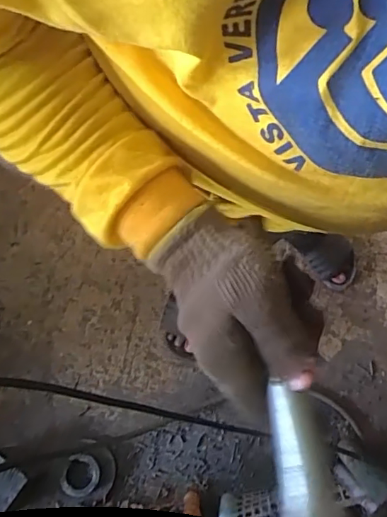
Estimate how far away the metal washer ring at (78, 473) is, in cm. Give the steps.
Opposite edges: (80, 453), (80, 498)
Real size ~ 9.4 cm
Size in pixels = 498 - 453 = 45 px
Focal length ~ 510 px
Depth = focal length * real size / size in pixels = 510 * 9.4 / 45 = 106.5 cm
